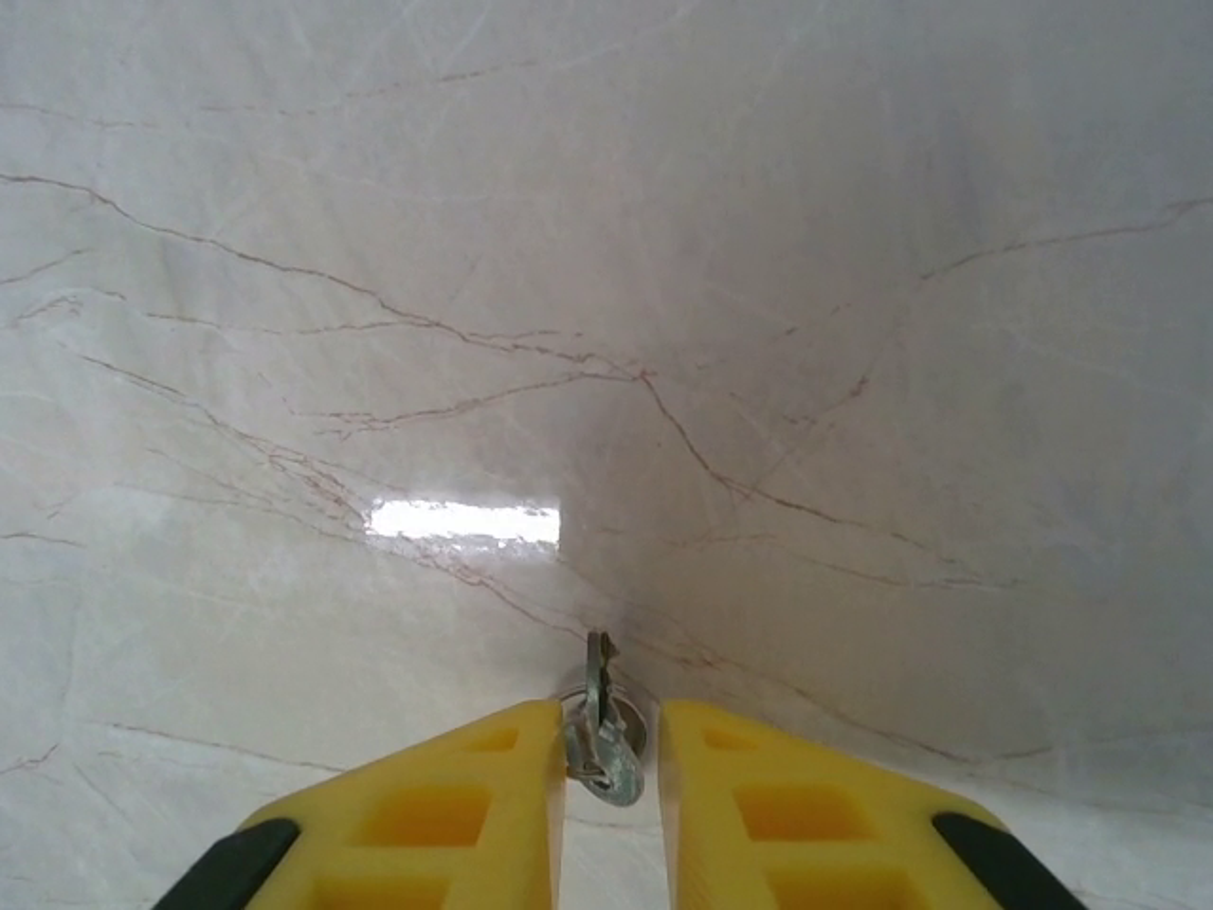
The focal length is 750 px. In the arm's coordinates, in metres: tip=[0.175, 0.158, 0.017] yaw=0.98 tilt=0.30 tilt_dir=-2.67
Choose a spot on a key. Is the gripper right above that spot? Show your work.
Key: at (601, 694)
Where the gripper would land: (622, 705)
Error right in the image ≈ -0.003 m
Error up in the image ≈ 0.001 m
Image right, in the arm's axes = (cos(yaw), sin(yaw)) = (cos(0.98), sin(0.98)) = (0.557, 0.830)
Image up, in the arm's axes = (-sin(yaw), cos(yaw)) = (-0.830, 0.557)
Move = error right * image right + error up * image up = -0.003 * (0.557, 0.830) + 0.001 * (-0.830, 0.557) = (-0.003, -0.002) m
New position = tip + move = (0.175, 0.158) + (-0.003, -0.002) = (0.172, 0.156) m
Distance to move = sqrt((-0.003)^2 + (-0.002)^2) = 0.004 m
Lined up (within 0.02 m)? 0.004 < 0.02, so yes
